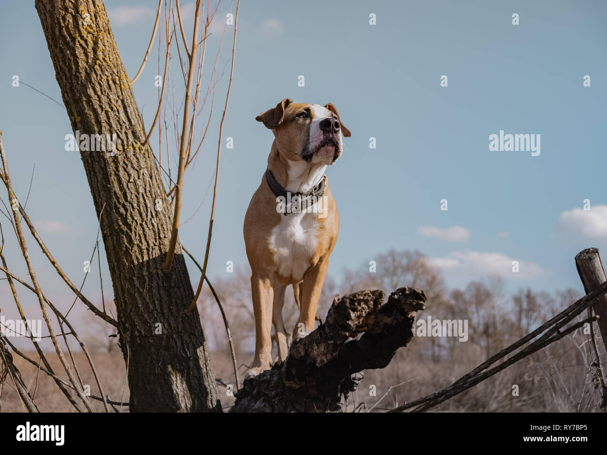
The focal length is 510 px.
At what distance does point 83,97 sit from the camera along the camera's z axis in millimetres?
3037

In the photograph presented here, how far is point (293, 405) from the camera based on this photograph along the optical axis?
2.98 m

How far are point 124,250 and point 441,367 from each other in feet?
52.7

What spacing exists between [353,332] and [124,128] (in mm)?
1832

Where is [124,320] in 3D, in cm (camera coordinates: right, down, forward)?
(-107, 56, 308)

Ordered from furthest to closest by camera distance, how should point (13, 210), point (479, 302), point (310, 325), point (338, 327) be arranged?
point (479, 302) > point (310, 325) > point (13, 210) > point (338, 327)

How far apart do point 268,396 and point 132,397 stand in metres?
0.84

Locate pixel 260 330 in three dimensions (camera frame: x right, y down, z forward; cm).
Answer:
(-29, 70, 351)

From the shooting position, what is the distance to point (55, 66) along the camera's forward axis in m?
3.10

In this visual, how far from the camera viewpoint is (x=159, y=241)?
311 cm

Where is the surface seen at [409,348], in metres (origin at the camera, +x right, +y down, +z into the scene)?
(3.71, 4.24, 18.07)

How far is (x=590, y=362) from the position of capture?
3.85m

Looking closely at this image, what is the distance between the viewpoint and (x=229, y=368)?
1306 centimetres

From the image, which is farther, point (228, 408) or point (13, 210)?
point (228, 408)

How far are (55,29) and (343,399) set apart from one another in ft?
9.16

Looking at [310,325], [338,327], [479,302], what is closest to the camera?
[338,327]

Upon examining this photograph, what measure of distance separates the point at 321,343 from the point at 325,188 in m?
1.39

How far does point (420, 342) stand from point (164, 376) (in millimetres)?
16304

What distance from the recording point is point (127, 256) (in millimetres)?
3034

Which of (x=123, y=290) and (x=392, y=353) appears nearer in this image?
(x=392, y=353)

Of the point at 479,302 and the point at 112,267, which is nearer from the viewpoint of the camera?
the point at 112,267

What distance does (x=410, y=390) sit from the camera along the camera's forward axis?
16.1 m
